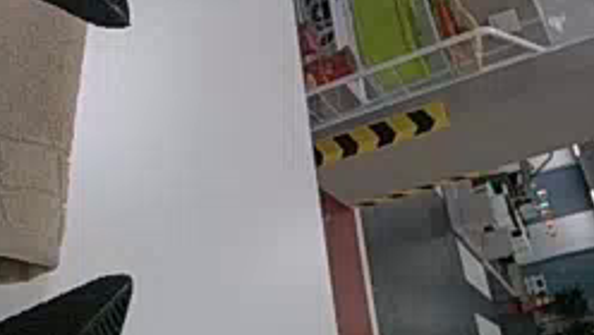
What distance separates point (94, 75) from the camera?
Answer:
375 mm
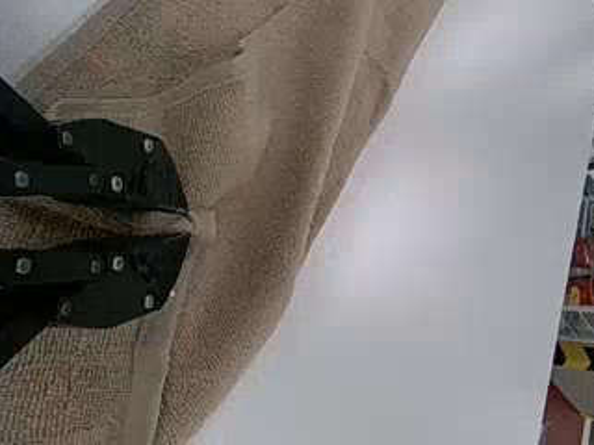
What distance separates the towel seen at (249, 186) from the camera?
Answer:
242 mm
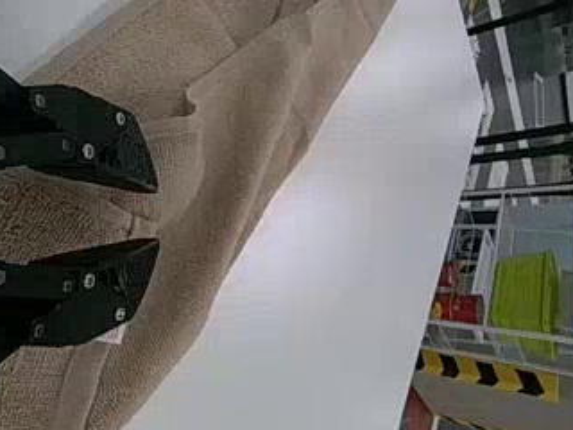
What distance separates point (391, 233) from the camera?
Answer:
525 mm
